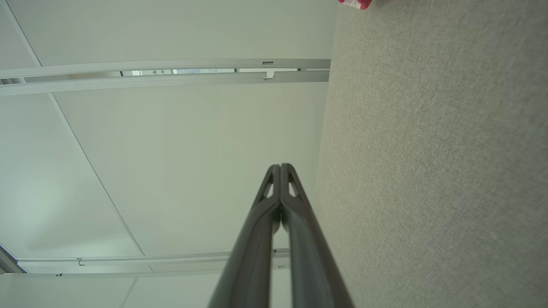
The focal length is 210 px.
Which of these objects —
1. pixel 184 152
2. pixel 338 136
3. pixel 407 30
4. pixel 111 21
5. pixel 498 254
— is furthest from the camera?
pixel 184 152

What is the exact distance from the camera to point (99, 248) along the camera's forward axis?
106.6 cm

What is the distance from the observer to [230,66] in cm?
69.0

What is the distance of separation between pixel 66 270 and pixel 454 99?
5.752 ft

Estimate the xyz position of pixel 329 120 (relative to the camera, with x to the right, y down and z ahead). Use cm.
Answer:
(11.2, -6.3, 41.4)

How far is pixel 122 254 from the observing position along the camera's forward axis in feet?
3.62

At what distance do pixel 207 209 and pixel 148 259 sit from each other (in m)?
0.53

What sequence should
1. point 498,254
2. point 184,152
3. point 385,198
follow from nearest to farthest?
point 498,254, point 385,198, point 184,152

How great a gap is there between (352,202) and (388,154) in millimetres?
117

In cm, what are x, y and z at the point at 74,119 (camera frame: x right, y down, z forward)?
(-71.0, -12.1, 72.6)

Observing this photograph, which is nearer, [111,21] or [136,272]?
[111,21]

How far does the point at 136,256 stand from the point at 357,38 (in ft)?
4.61

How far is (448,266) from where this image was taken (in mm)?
156

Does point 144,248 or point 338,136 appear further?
point 144,248

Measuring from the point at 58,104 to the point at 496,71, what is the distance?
1.05 meters

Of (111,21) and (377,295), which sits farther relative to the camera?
(111,21)

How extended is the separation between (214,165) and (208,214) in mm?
293

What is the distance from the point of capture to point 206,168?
0.88 metres

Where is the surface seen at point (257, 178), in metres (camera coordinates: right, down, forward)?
(-0.070, 0.114, 0.935)

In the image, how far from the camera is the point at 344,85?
1.066 feet

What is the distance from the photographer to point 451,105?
144mm

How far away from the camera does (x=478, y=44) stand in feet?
0.40

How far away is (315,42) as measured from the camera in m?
0.67
